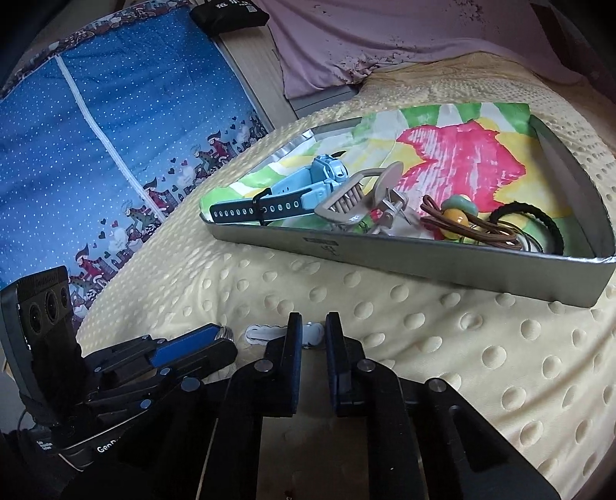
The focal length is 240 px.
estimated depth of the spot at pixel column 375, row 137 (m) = 0.28
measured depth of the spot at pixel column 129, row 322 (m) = 0.21
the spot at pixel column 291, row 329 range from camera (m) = 0.10
